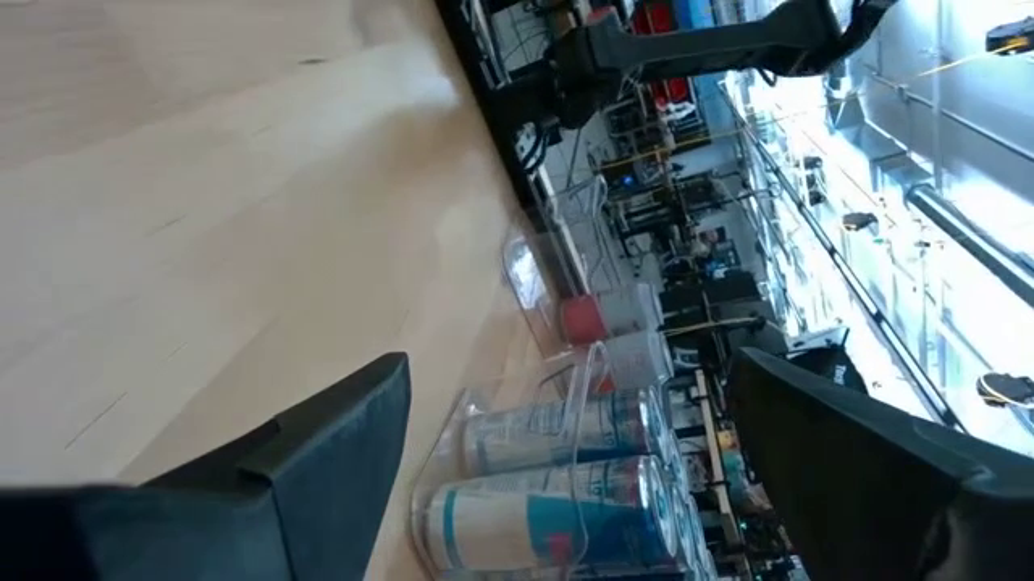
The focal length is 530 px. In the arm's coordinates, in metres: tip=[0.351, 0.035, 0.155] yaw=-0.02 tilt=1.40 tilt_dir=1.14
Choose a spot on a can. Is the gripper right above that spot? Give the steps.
Can: pixel (508, 522)
Going straight down, the gripper lands at: (56, 494)
Offset right in the image ≈ 0.179 m
Offset up in the image ≈ 0.043 m (as if seen from straight overhead; perspective puts the point's pixel below the landing spot)
Image right, in the arm's axes = (cos(yaw), sin(yaw)) = (cos(-0.02), sin(-0.02)) = (1.000, -0.020)
Image up, in the arm's axes = (-sin(yaw), cos(yaw)) = (0.020, 1.000)
Move = offset right × image right + offset up × image up = 0.179 × (1.000, -0.020) + 0.043 × (0.020, 1.000) = (0.180, 0.039) m
Target = tip + move = (0.351, 0.035) + (0.180, 0.039) = (0.531, 0.074) m
Length of the move = √(0.180² + 0.039²) = 0.184 m
Lined up (within 0.02 m)? 0.184 ≥ 0.02, so no
